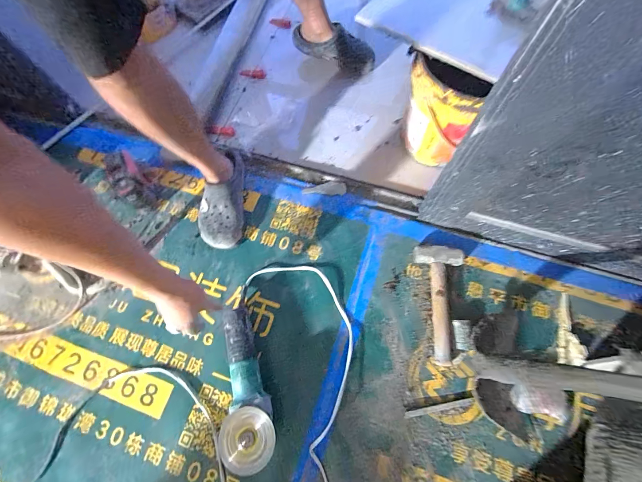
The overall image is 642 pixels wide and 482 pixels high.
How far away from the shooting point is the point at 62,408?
1.961ft

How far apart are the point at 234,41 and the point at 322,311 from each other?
0.978 m

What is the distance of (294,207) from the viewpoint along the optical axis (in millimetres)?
742

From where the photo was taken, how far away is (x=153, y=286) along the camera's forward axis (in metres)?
0.389

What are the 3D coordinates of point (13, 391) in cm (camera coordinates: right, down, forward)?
(-65.5, 32.0, 61.6)

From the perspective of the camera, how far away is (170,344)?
2.107ft

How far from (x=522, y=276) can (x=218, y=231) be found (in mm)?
706

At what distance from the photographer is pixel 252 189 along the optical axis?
0.771 metres

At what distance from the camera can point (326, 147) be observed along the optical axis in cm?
84.0

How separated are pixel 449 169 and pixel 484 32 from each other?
1.350m

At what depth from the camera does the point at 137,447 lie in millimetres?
574

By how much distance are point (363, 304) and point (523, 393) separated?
335 millimetres

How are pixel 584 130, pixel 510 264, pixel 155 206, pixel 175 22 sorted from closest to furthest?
pixel 584 130 < pixel 510 264 < pixel 155 206 < pixel 175 22

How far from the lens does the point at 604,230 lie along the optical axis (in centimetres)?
56.2

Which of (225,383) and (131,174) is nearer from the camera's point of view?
(225,383)

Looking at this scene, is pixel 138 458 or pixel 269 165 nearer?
pixel 138 458

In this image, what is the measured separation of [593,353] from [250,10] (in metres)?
1.368

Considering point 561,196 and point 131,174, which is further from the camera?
point 131,174

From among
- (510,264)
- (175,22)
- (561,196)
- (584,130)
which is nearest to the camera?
(584,130)

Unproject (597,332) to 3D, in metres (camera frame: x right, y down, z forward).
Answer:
(0.578, 0.191, 0.606)

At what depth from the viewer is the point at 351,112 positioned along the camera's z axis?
88.1 cm

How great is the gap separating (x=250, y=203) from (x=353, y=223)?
273 millimetres

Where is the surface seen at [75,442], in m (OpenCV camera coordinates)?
(-0.497, 0.408, 0.587)
